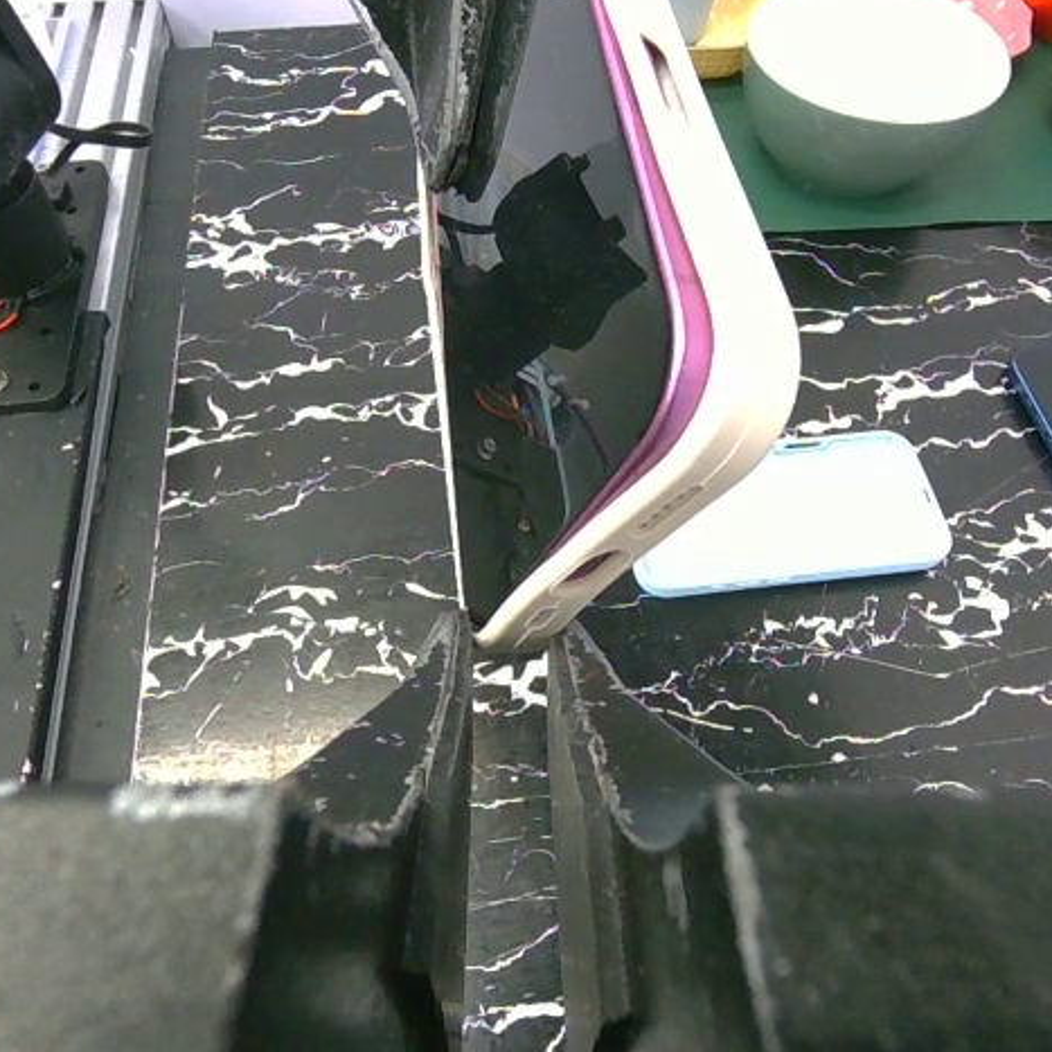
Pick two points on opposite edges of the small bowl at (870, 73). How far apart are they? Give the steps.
True span ≈ 14.7 cm
Edge pixels: (744, 86), (1005, 86)
Apparent span = 1005 − 744 = 261 px
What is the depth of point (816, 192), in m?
0.56
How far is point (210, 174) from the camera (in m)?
0.57
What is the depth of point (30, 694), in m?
0.38
